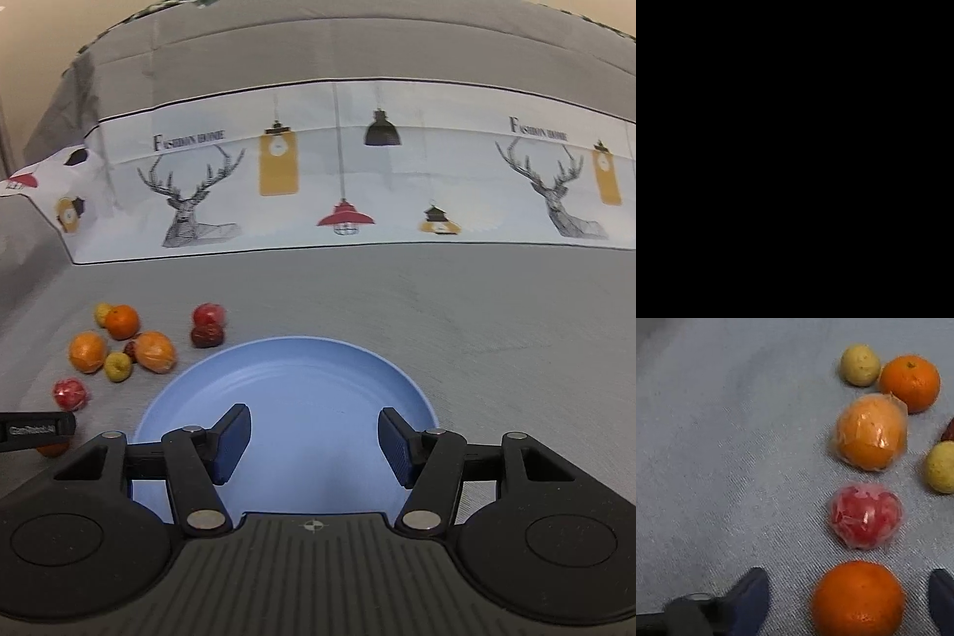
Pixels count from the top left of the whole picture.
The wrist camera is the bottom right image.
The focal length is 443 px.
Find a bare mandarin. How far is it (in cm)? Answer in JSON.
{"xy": [859, 606], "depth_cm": 15.3}
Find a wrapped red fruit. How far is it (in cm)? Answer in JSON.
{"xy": [866, 517], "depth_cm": 19.1}
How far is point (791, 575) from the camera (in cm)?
19.4
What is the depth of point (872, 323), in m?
0.342
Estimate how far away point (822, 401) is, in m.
0.277
